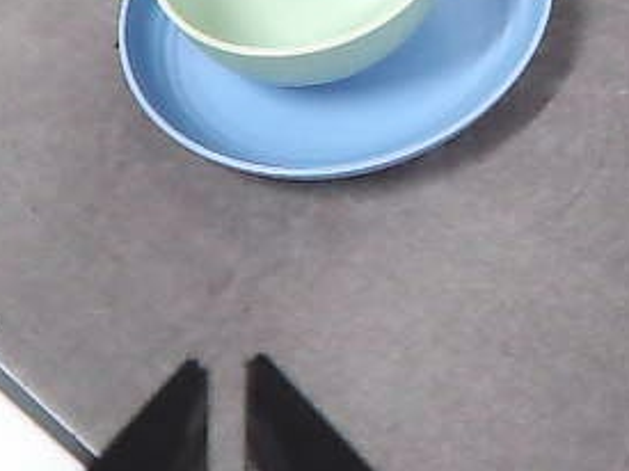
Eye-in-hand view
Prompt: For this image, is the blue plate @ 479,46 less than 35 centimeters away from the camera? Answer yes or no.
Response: no

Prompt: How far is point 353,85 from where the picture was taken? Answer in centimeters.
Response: about 46.0 centimeters

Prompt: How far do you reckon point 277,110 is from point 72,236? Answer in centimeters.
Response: about 10.8 centimeters

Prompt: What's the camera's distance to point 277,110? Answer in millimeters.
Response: about 461 millimeters

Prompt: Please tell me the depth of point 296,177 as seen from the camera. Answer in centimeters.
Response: about 42.8 centimeters

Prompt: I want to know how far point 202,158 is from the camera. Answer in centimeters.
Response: about 46.6 centimeters

